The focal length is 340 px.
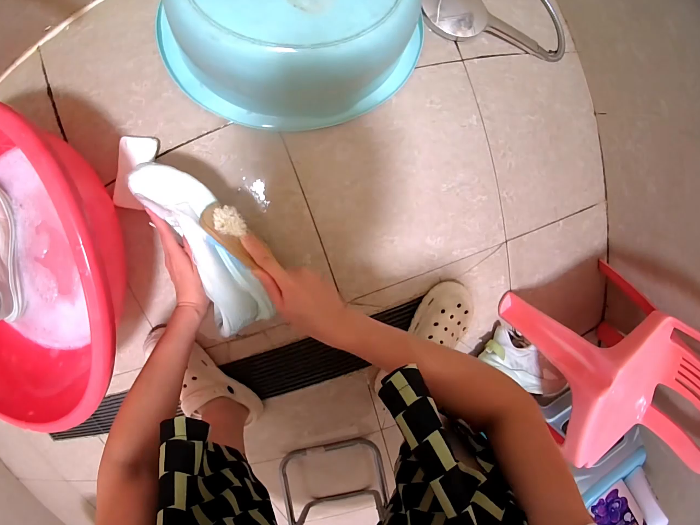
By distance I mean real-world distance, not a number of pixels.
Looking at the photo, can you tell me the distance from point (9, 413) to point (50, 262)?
28.1 cm

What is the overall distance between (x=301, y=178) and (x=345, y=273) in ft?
0.53

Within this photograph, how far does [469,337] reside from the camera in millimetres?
609

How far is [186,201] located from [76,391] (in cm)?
32.1

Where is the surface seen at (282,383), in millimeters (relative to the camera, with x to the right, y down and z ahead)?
(-116, 216, 569)

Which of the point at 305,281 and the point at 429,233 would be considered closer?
the point at 305,281

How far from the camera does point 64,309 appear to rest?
425 millimetres

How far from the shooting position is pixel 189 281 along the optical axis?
1.318 feet

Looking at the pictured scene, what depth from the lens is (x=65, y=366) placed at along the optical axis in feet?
1.38

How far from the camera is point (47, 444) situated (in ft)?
1.71

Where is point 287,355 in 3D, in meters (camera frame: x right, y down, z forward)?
(-0.111, 0.168, 0.584)

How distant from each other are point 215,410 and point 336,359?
23.6 centimetres

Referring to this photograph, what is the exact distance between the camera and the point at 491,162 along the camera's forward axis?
514mm

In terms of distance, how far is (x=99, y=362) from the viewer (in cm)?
28.4

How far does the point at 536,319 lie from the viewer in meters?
0.53

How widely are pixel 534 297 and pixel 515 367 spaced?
0.479 ft

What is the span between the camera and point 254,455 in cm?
62.2

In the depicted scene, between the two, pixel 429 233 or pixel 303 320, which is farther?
pixel 429 233

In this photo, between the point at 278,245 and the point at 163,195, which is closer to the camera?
the point at 163,195

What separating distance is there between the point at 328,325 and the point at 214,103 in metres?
0.33

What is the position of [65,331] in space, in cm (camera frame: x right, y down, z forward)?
(-50.7, 12.2, 43.7)
